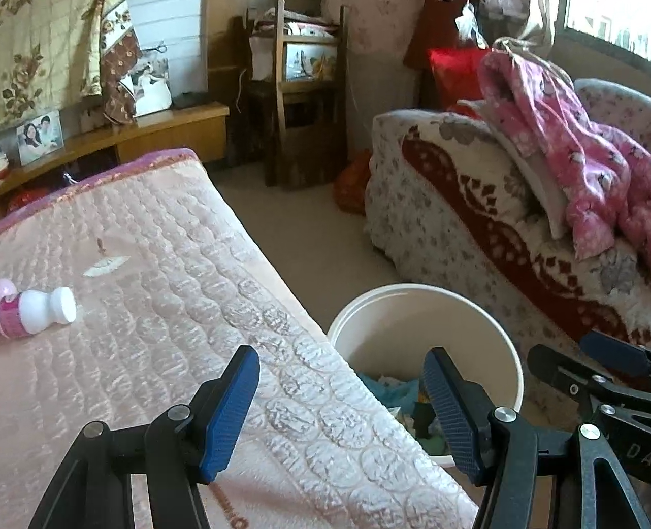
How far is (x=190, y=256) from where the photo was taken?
355 mm

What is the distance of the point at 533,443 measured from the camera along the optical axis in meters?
0.06

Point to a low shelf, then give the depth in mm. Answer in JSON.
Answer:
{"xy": [141, 133], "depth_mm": 1107}

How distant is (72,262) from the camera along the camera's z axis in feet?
1.10

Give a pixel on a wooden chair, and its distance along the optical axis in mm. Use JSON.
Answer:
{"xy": [305, 97], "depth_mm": 1318}

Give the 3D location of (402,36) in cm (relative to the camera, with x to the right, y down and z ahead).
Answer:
(37.1, -116.2, 124.0)

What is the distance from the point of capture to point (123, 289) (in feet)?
1.00

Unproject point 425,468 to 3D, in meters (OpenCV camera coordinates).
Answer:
(0.070, 0.146, 0.180)

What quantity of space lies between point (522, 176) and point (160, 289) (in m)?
0.72

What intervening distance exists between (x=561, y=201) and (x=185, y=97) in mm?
1661

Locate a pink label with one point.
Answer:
[12, 316]

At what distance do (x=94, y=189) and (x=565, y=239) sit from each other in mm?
980

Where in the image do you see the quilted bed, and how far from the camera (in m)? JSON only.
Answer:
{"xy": [167, 301], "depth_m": 0.296}

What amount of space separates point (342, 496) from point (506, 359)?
1.044 ft

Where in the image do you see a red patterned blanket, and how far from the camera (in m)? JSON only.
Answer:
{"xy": [522, 229], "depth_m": 0.553}

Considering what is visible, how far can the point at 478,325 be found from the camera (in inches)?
16.64

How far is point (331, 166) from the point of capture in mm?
1488

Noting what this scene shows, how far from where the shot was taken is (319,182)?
1500 mm

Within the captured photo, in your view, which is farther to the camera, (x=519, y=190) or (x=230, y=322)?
(x=519, y=190)

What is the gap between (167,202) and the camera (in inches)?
18.11

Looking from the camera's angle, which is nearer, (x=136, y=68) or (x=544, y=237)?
(x=544, y=237)

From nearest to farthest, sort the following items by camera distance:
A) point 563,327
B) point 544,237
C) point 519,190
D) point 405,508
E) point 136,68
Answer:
point 405,508, point 563,327, point 544,237, point 519,190, point 136,68
